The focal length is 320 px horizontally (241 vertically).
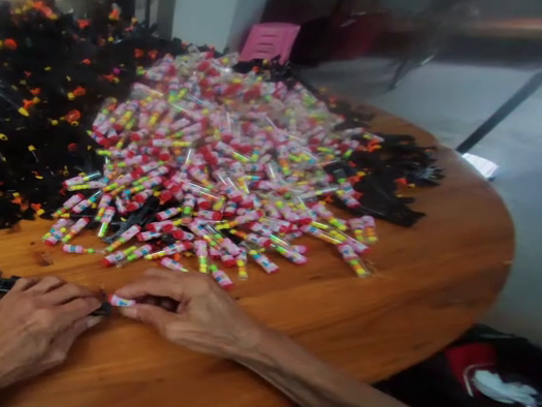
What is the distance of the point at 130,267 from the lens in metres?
0.343

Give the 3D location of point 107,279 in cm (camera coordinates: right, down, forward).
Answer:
(-16.2, 10.8, 32.0)

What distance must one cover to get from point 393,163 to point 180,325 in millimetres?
537

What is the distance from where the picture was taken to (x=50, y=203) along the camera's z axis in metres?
0.382

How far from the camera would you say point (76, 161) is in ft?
1.299

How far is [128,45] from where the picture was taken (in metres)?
0.553

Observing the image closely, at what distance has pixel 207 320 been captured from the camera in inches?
9.69

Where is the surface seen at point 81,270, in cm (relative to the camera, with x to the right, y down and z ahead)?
(-19.5, 9.6, 31.7)

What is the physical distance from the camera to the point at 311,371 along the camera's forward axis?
26.0cm

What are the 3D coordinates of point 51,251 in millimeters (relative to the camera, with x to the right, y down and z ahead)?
(-244, 71, 327)

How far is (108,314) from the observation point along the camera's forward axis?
10.49 inches

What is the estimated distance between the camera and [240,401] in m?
0.259

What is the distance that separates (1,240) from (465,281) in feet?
1.738

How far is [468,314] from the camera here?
0.431m
